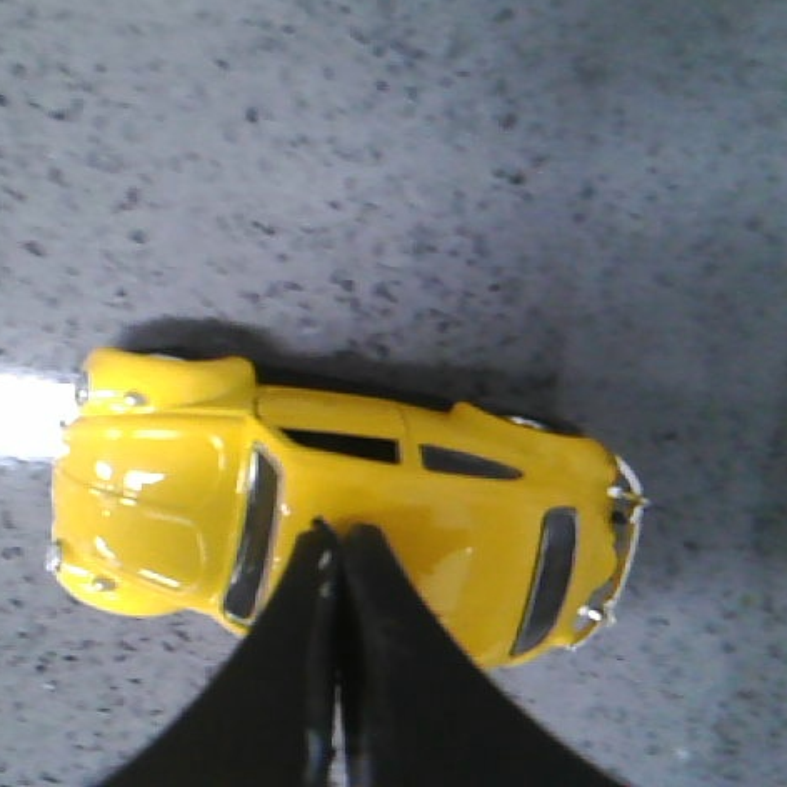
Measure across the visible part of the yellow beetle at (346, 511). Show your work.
True span ~ 10.2 cm
Edges: (54, 465), (632, 557)
Span in the image = sqrt((632 - 54)**2 + (557 - 465)**2) = 585 px
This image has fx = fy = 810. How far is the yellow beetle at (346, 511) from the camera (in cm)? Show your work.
Distance = focal length * true span / span in the image = 810 * 10.2 / 585 = 14.1 cm
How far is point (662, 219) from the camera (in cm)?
16.3
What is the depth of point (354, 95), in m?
0.156
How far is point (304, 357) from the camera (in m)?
0.163
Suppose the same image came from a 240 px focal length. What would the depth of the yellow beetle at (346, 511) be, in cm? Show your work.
Distance = focal length * true span / span in the image = 240 * 10.2 / 585 = 4.2 cm
